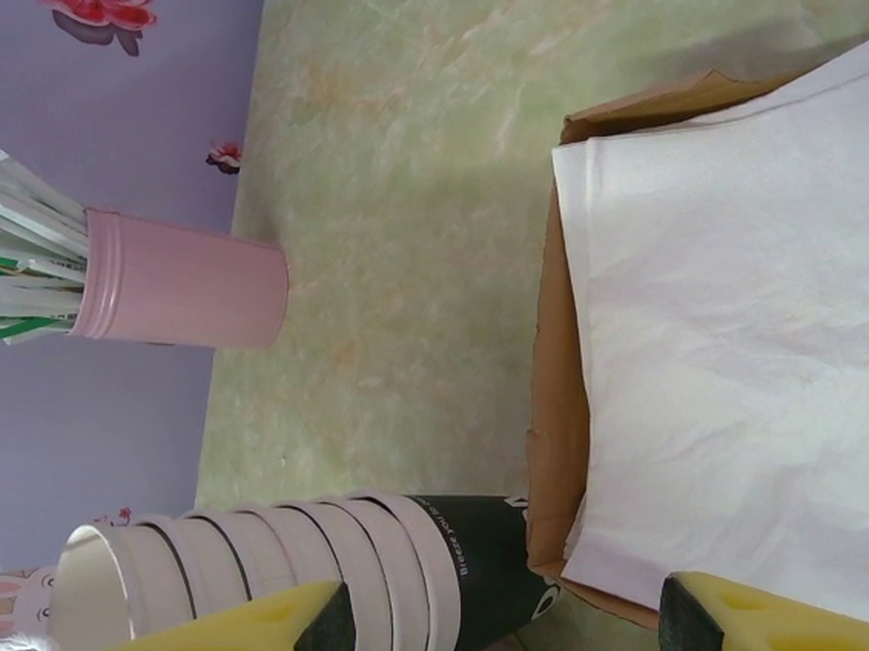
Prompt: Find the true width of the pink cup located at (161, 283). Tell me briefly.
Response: About 0.096 metres, judging by the image.

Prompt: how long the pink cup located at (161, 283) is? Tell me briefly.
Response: It comes to about 0.153 metres.

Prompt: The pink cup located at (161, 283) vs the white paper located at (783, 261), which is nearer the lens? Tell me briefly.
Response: That's the white paper.

